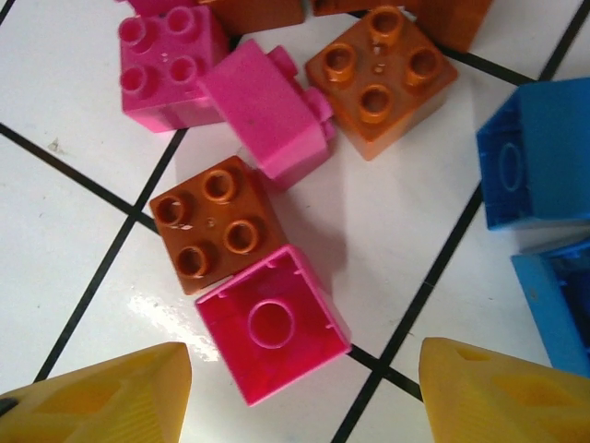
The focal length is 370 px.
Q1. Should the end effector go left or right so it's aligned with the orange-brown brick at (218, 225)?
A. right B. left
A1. B.

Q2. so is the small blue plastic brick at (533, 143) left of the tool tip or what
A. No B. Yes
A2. A.

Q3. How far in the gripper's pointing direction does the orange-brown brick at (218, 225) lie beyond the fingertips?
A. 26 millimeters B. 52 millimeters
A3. A.

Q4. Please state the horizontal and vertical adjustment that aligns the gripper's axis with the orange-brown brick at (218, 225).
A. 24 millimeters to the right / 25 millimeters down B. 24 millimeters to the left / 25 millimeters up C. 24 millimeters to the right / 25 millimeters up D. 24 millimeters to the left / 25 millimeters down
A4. B.

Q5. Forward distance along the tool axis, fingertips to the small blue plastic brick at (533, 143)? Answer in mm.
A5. 14 millimeters

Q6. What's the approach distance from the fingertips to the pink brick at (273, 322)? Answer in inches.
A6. 0.4 inches

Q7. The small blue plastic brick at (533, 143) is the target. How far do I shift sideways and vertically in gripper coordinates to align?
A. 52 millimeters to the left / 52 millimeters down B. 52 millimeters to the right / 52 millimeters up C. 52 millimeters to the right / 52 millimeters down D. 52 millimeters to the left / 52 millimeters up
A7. B.

